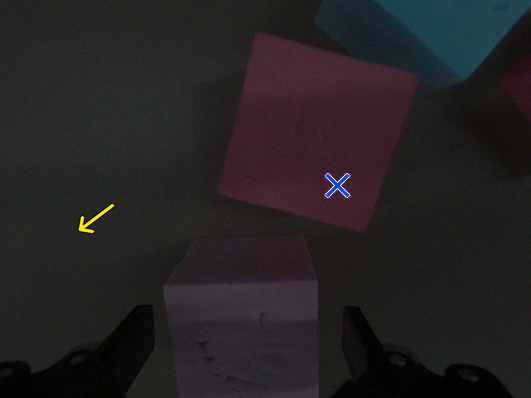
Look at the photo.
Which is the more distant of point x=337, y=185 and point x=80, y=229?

point x=80, y=229

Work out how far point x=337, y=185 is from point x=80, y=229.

approximately 15.4 centimetres

